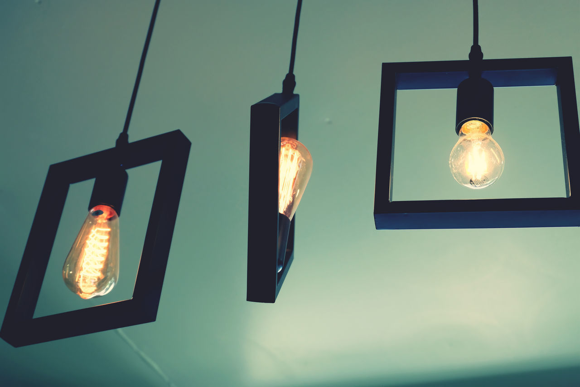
### the round globe light bulb @ 476,157 how wide
Use centimeters. Just the number.
6.2

### What's the actual width across the bulb base @ 475,103 (centimeters)? Just the number.
4.1

### Depth comparison between the glowing orange filament @ 287,175 and the black light fixture holder @ 267,196: which is farther?
glowing orange filament

### Guess the length of the black light fixture holder @ 267,196. Use centimeters. Just the number.
20.8

